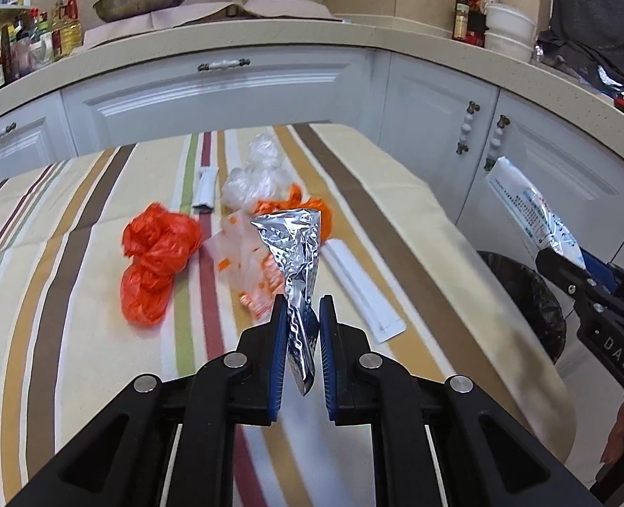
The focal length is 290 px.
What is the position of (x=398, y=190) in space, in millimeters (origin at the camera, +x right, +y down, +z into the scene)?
(94, -67, 305)

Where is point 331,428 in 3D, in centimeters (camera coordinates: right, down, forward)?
(1.1, 9.3, 13.5)

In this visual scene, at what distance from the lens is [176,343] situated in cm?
16.5

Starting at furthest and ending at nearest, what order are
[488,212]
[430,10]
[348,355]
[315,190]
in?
[430,10] → [488,212] → [315,190] → [348,355]

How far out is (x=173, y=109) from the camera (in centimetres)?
55.3

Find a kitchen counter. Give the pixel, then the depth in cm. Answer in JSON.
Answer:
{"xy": [257, 35], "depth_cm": 50.5}

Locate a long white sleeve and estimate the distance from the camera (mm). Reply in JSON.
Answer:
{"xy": [364, 292], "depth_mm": 197}

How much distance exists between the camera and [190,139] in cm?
39.2

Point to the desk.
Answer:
(43, 306)

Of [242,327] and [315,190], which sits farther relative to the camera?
[315,190]

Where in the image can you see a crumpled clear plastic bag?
(252,178)

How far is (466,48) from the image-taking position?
39.7 cm

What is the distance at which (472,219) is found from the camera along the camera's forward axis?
22.64 inches

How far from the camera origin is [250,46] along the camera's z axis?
0.527 metres

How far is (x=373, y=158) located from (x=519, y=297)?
40.8 centimetres

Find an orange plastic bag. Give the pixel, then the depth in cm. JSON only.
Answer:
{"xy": [157, 258], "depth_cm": 17.0}

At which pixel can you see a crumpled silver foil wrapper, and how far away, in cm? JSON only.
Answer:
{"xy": [297, 254], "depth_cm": 12.6}

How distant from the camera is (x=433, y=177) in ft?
2.118

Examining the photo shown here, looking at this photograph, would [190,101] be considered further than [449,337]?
Yes

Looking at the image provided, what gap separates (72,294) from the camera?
0.177m

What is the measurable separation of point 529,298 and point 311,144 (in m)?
0.484

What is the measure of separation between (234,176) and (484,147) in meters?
0.497

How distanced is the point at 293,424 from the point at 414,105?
2.309ft
